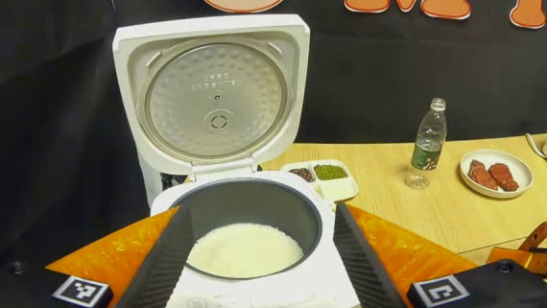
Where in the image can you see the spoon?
(535, 237)

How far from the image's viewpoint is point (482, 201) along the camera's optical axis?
22.41 inches

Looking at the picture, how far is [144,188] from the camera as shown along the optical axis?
45.35 inches

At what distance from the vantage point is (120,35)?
11.14 inches

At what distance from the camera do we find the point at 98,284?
80 millimetres

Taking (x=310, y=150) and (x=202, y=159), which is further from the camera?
(x=310, y=150)

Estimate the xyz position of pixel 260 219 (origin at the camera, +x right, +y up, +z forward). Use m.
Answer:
(-0.021, -0.125, 0.504)

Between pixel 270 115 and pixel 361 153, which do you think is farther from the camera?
pixel 361 153

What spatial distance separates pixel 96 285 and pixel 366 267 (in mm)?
95

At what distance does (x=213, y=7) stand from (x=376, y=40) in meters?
0.470

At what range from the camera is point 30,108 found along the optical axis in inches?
21.10

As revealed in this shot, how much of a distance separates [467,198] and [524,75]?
1.757 ft

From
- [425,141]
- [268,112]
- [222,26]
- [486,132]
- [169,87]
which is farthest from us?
[486,132]

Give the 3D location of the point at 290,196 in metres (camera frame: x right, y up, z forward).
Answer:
(0.025, -0.072, 0.449)

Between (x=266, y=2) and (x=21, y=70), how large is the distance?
65.4 centimetres

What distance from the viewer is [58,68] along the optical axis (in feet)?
1.969

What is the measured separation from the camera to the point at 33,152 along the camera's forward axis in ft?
1.858

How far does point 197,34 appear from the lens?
11.76 inches
